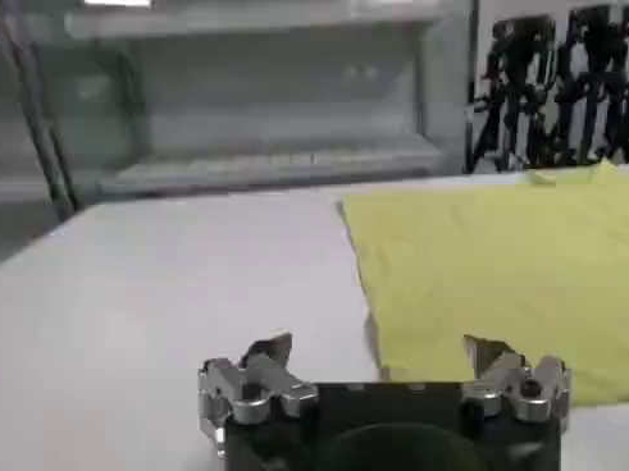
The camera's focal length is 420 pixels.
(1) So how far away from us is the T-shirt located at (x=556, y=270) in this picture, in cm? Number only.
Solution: 36.4
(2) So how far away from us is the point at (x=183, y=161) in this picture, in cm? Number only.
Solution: 122.9
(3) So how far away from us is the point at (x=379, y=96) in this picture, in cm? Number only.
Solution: 139.9
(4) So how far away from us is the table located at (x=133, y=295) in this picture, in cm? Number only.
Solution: 40.5
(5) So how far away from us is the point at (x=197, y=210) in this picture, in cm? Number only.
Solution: 61.8
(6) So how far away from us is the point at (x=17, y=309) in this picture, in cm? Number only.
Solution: 39.9
